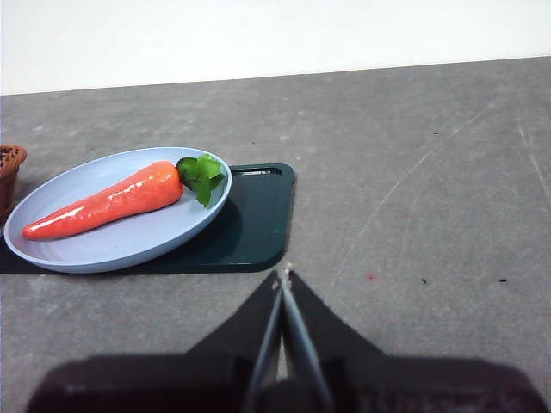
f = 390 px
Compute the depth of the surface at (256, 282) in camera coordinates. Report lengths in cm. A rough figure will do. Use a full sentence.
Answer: Looking through the camera, the surface at (256, 282) is about 30 cm away.
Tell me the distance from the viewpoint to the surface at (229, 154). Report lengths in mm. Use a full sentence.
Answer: Along the camera's viewing axis, the surface at (229, 154) is 487 mm out.
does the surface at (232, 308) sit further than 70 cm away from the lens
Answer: No
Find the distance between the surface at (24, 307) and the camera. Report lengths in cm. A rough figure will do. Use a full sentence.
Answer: Looking through the camera, the surface at (24, 307) is about 30 cm away.
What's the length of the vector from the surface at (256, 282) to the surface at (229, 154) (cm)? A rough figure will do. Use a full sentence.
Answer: The actual distance between the surface at (256, 282) and the surface at (229, 154) is close to 23 cm.
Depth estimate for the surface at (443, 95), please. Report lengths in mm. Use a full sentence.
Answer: Relative to the camera, the surface at (443, 95) sits at a depth of 582 mm.
